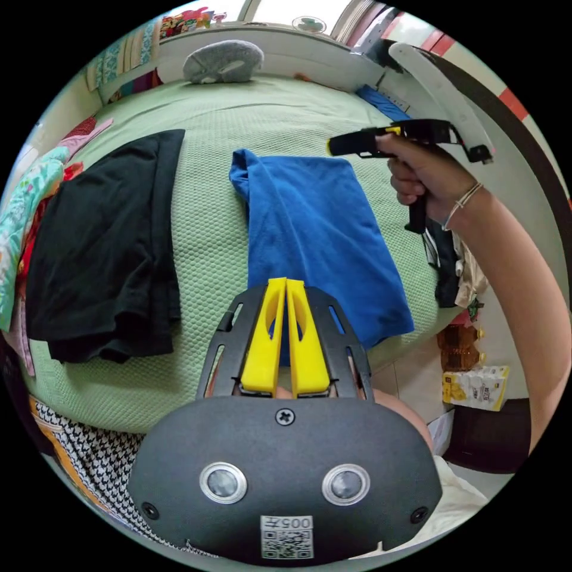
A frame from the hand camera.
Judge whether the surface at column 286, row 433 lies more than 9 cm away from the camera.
No.
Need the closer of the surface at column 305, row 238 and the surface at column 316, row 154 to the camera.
The surface at column 305, row 238.
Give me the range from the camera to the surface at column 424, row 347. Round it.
109 cm.
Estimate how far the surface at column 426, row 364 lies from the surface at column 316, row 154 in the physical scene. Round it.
169 cm.
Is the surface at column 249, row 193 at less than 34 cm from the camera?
Yes.
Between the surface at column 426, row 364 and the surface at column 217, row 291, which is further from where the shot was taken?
The surface at column 426, row 364.
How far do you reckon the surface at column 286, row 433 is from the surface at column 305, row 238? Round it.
27 cm.
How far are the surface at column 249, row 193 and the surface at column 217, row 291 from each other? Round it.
17 cm.
